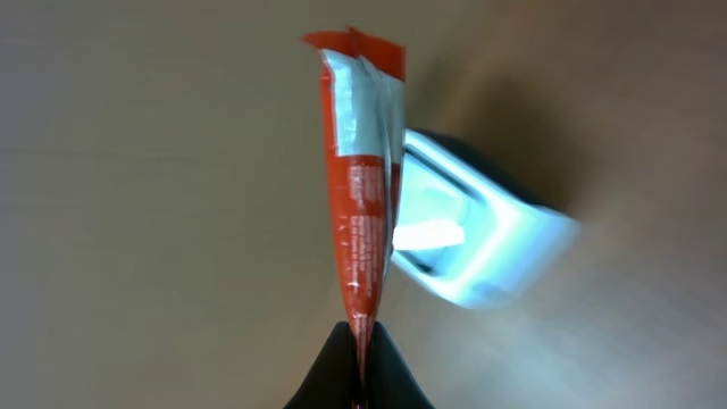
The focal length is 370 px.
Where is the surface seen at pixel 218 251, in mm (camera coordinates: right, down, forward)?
(-128, 44, 332)

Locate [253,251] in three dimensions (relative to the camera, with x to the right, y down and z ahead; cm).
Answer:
(-10.3, 4.7, 35.6)

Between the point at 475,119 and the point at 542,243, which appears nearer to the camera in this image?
the point at 542,243

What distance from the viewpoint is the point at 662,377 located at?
0.211 meters

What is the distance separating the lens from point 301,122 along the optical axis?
0.932 ft

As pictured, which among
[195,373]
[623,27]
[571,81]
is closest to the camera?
[623,27]

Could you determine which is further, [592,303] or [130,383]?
[130,383]

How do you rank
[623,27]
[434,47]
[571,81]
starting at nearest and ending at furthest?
[623,27]
[571,81]
[434,47]

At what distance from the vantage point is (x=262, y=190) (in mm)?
310

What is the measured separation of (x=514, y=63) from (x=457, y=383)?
0.884 feet

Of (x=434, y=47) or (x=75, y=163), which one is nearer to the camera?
(x=75, y=163)

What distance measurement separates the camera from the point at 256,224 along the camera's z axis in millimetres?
333

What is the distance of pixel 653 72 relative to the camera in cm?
21.0

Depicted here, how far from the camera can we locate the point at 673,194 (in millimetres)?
205

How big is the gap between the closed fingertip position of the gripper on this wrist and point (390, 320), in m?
0.308

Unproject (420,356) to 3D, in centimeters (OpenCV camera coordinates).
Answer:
(5.9, 14.8, 35.5)

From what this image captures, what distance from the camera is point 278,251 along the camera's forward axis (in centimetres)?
37.5

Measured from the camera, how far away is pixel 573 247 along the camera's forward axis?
0.808ft

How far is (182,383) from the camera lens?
1.469ft

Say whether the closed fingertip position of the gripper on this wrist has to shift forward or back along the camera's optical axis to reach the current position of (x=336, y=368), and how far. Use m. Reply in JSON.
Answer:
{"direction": "back", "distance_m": 0.027}

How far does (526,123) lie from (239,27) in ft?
0.678

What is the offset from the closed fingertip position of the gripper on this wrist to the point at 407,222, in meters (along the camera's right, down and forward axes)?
(0.033, -0.022, 0.166)

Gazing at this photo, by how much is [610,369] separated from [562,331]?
0.033 metres

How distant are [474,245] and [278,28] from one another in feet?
0.617

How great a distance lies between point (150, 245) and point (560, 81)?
0.326 meters

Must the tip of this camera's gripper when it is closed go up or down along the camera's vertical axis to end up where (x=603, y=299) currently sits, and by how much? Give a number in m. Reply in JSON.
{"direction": "down", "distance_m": 0.026}

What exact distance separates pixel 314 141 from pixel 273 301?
218mm
